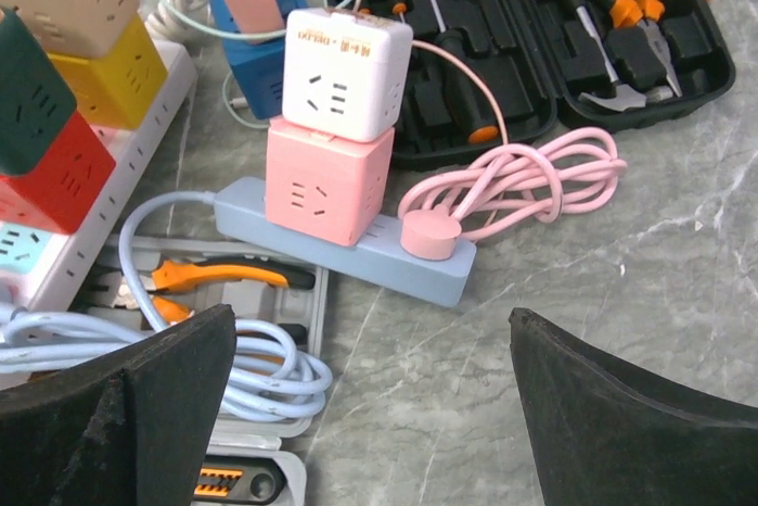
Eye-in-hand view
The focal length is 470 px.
If the robot kept only the right half of the image, would the white power strip located at (46, 282) still be visible?
[A] no
[B] yes
A
Would light from a torch held at the pink cube socket located at (326, 173) have to travel left or right across the picture to reach the white power strip located at (46, 282)?
[A] left
[B] right
A
If you crop this photo from the bottom edge upward, is the white power strip located at (46, 282) the last of the two to be cut away, compared with the pink cube socket located at (326, 173)?
[A] no
[B] yes
A
